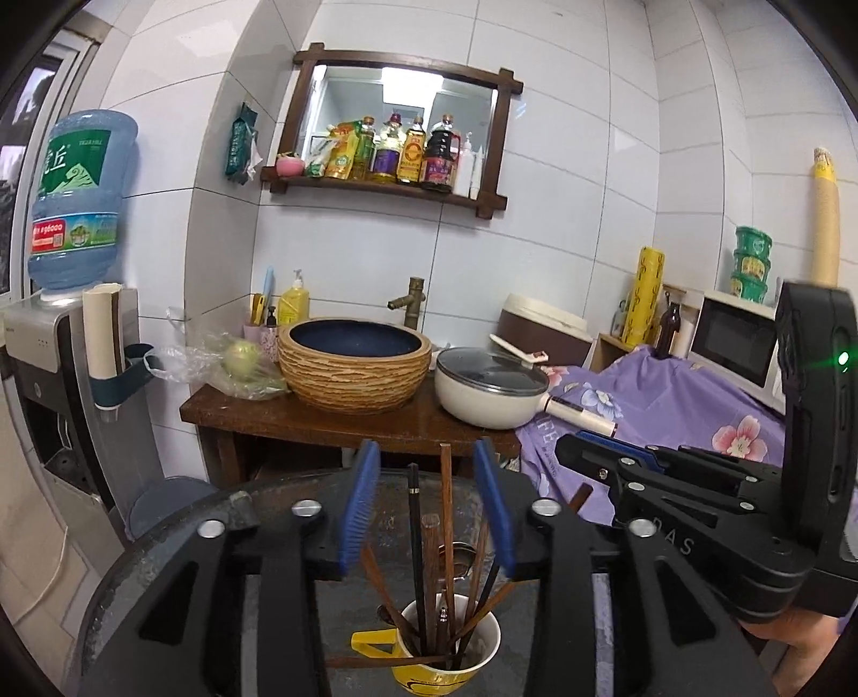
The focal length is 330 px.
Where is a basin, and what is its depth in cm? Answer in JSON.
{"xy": [354, 364], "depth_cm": 64.7}
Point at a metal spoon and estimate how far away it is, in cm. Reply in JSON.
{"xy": [463, 558], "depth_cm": 23.3}
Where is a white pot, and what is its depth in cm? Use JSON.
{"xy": [490, 392], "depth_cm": 68.8}
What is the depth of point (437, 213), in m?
0.980
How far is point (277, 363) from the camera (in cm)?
79.0
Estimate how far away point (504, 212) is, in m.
1.002
